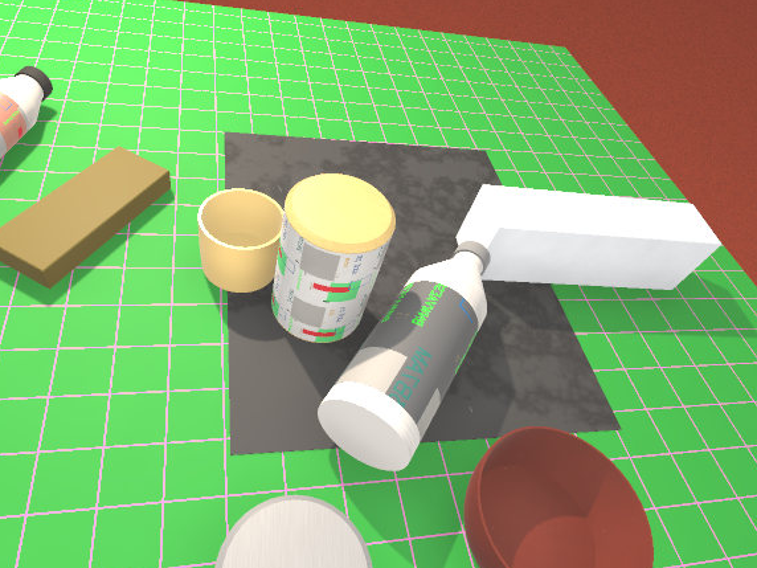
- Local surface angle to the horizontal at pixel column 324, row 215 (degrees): 0 degrees
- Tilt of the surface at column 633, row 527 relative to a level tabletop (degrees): 85 degrees
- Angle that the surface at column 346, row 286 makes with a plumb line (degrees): 0 degrees
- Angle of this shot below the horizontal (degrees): 47 degrees
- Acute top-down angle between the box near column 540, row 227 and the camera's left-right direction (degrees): 8 degrees
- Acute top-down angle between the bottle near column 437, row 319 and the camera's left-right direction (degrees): 62 degrees
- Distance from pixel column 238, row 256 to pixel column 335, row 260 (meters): 0.09m
